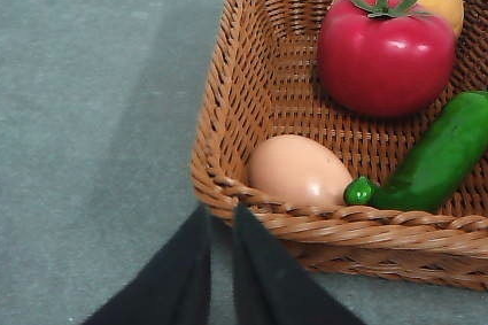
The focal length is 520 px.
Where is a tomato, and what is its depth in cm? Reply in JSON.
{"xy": [386, 66], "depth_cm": 29.7}
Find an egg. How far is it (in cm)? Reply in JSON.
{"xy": [291, 168], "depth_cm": 24.2}
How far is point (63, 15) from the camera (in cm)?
48.0
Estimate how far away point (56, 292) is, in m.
0.24
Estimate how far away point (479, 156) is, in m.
0.28
